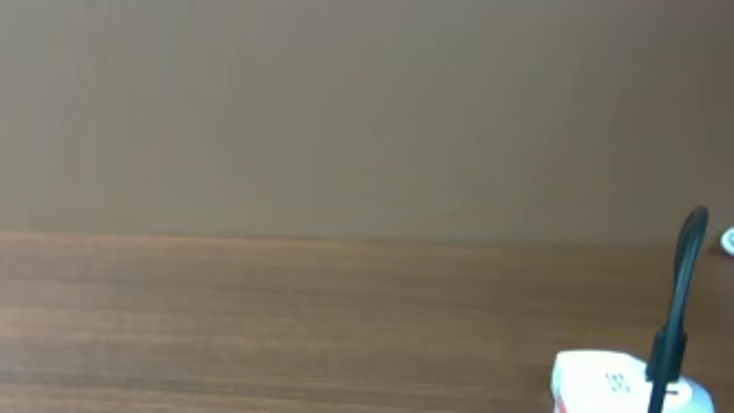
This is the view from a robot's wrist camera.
(1) I'd like the distance from the camera to the point at (628, 78).
Options: 59 cm | 218 cm | 114 cm | 419 cm
Solution: 59 cm
(2) What's the z-distance of the point at (284, 385) from the camera?
Options: 10 cm | 21 cm | 43 cm
Solution: 43 cm
(3) Does the point at (116, 215) or the point at (138, 327) sit farther from the camera?
Options: the point at (116, 215) | the point at (138, 327)
Solution: the point at (116, 215)
(4) between the point at (363, 288) and the point at (60, 403) which is further from camera
Options: the point at (363, 288) | the point at (60, 403)
Solution: the point at (363, 288)
(5) Give me the depth of the point at (595, 283).
Options: 35 cm | 58 cm
Solution: 58 cm
